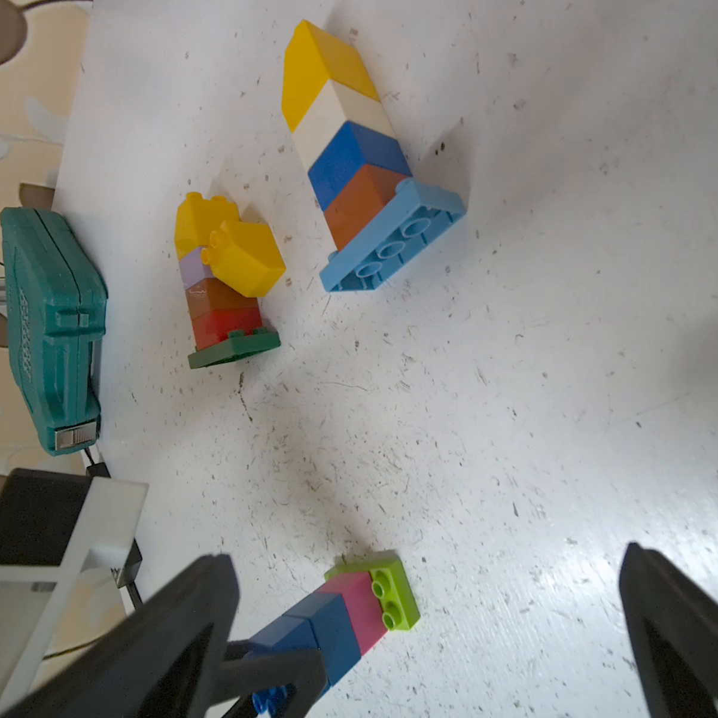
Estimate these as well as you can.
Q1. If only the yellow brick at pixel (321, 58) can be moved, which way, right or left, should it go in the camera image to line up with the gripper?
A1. right

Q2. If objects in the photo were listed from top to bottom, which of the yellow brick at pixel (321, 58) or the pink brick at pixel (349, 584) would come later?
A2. the pink brick

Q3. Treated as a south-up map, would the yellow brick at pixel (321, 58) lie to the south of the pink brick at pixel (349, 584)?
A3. yes

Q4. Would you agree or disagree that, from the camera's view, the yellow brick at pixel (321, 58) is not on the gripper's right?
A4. agree

